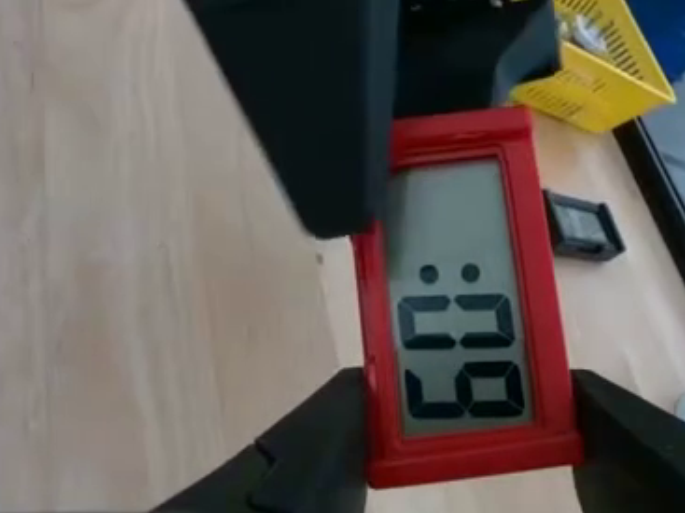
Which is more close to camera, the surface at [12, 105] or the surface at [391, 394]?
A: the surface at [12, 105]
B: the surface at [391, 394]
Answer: B
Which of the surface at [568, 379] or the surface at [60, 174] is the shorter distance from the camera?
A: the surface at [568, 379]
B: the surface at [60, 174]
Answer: A
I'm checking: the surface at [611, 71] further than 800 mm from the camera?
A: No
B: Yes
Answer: A
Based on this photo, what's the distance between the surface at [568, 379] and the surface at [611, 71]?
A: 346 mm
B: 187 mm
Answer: A
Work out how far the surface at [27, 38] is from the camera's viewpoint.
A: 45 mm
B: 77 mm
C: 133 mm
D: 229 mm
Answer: D
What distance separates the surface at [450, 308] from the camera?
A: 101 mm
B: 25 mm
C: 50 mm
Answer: A
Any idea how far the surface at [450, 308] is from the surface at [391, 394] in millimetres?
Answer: 17 mm
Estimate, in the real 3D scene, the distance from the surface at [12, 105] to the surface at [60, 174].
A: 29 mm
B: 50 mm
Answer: A
